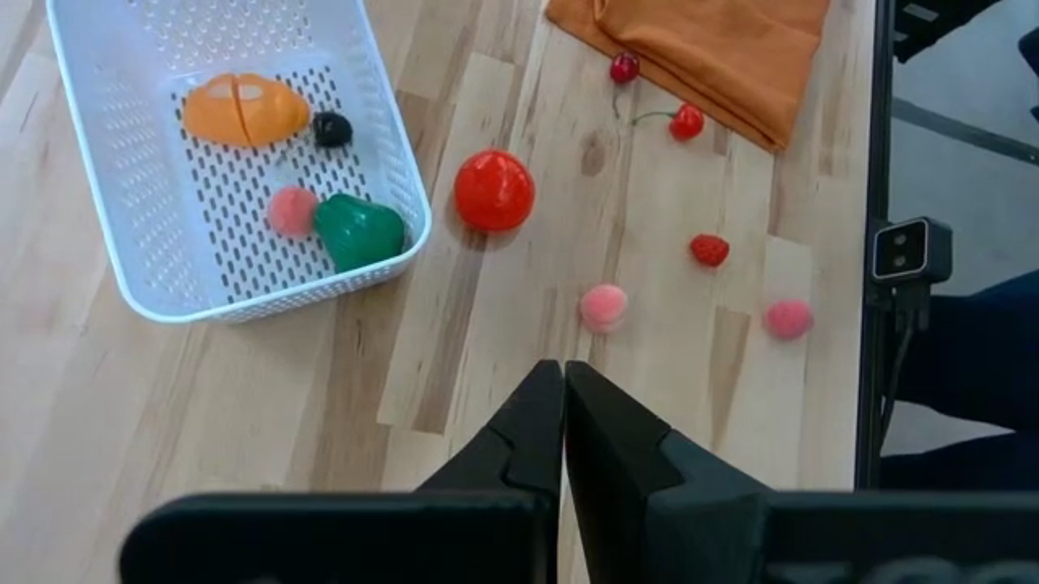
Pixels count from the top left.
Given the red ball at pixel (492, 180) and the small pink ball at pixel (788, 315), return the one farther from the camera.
small pink ball

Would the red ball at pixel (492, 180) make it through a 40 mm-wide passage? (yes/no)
no

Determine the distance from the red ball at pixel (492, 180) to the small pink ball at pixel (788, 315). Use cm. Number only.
24.3

